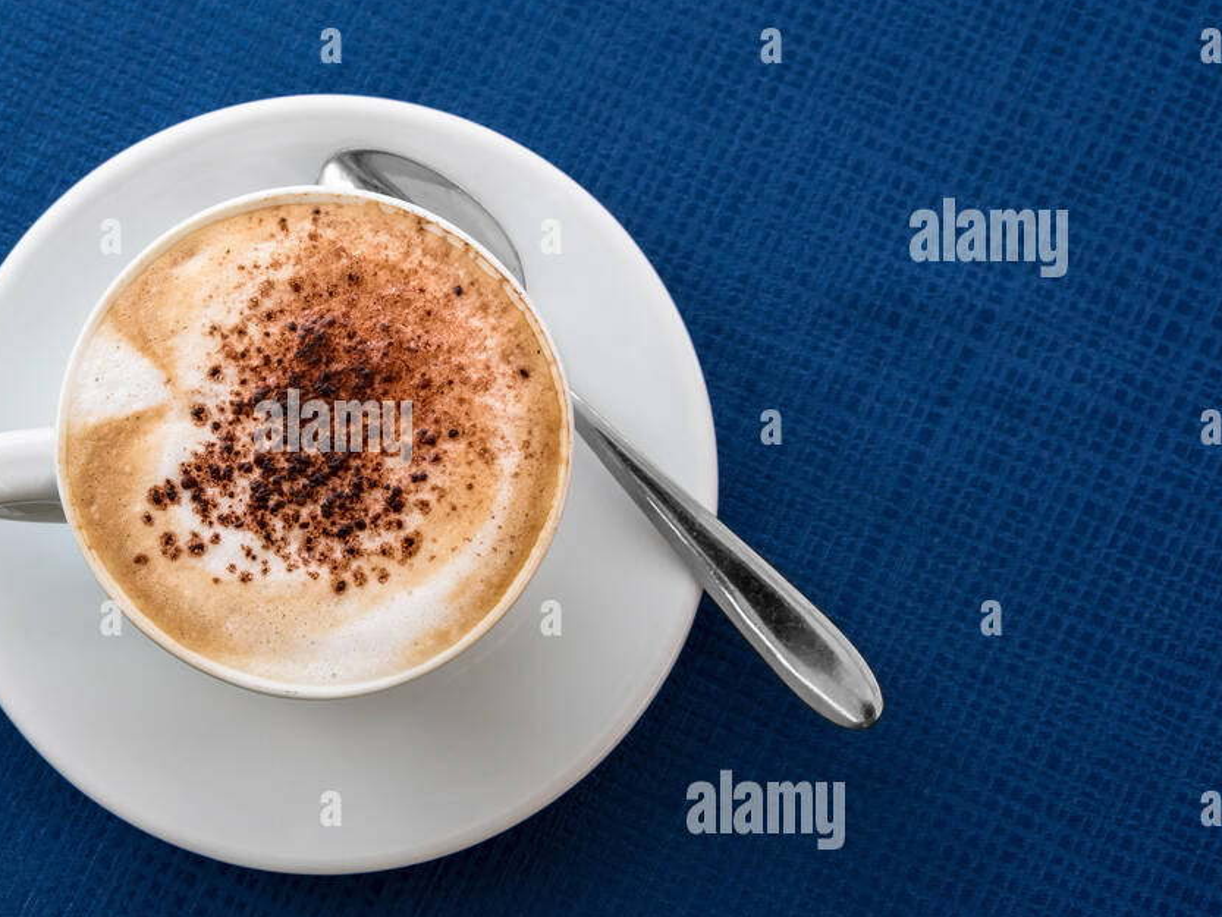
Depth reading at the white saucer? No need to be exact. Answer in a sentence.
It's about 493 mm away.
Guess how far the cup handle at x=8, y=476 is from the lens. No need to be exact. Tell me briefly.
Somewhere near 463 mm.
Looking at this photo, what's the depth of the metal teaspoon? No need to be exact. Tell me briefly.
Maybe 489 mm.
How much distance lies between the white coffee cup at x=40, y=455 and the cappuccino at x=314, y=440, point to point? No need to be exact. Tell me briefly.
Estimated: 50 mm.
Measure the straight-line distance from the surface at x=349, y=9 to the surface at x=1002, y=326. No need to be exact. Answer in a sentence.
I'd say 160 mm.
